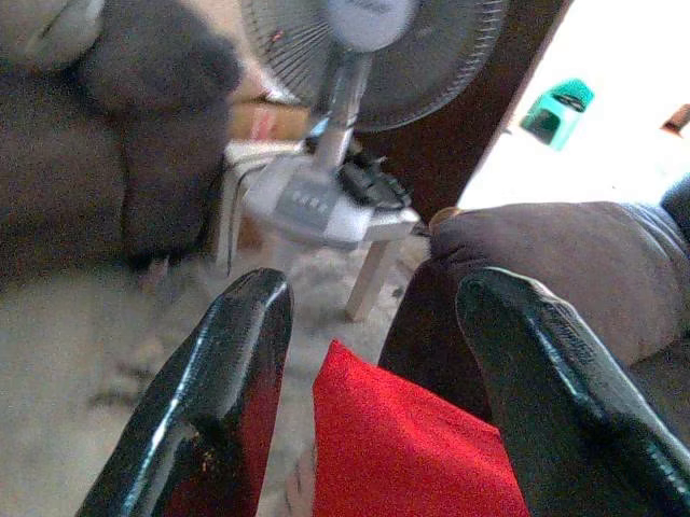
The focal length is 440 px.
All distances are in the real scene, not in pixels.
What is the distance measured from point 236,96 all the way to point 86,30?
300 mm

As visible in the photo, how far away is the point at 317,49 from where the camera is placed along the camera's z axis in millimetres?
596

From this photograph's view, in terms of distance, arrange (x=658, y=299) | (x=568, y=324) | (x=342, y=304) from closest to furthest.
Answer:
(x=568, y=324), (x=658, y=299), (x=342, y=304)

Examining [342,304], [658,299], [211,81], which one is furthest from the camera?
[342,304]

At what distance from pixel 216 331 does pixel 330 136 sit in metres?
0.788

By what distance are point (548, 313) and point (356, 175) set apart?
0.794 m

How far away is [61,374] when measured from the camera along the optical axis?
82.5 centimetres

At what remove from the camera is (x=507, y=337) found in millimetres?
80

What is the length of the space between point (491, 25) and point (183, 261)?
874mm

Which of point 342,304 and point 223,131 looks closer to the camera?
point 223,131

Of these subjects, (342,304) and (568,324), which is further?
(342,304)

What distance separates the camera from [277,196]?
79.9cm

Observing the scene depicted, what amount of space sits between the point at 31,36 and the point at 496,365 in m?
0.922

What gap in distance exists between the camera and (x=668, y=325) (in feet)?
2.263

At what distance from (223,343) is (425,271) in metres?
0.580

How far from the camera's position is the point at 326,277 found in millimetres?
1231

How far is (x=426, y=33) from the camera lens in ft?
1.989

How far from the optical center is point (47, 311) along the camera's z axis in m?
0.899

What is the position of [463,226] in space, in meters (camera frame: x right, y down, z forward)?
(0.151, -0.038, 0.573)

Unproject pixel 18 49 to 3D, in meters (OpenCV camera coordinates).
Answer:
(-0.551, -0.345, 0.721)

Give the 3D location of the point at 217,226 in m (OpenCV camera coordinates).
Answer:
(-0.317, -0.069, 1.047)

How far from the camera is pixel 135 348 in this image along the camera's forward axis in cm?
89.9

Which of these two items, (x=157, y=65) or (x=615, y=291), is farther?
(x=157, y=65)
